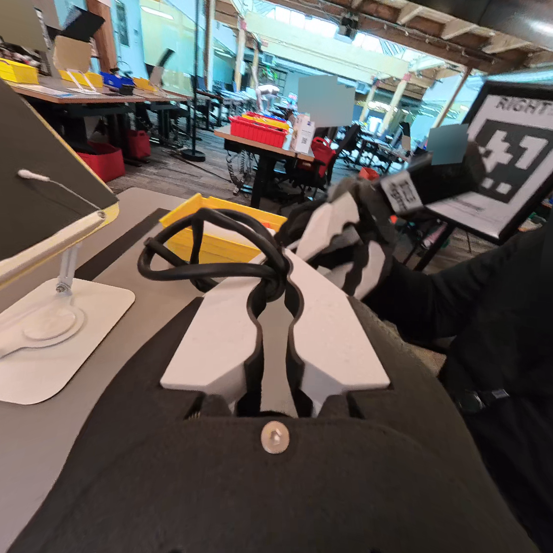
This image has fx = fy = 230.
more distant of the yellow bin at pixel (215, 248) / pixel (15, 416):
yellow bin at pixel (215, 248)
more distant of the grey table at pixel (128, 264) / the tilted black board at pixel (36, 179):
grey table
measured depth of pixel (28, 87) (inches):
64
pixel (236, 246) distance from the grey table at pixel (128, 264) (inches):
10
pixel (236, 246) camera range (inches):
21
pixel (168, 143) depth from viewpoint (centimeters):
354
